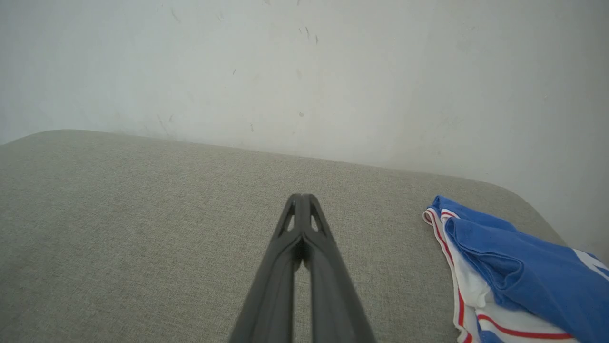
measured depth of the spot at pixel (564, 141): 447 millimeters
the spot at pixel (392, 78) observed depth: 459 millimeters
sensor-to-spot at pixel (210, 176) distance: 365 millimeters
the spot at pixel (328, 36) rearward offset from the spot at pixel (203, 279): 222 millimeters
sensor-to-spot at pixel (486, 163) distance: 508 millimeters
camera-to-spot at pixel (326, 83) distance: 491 millimeters
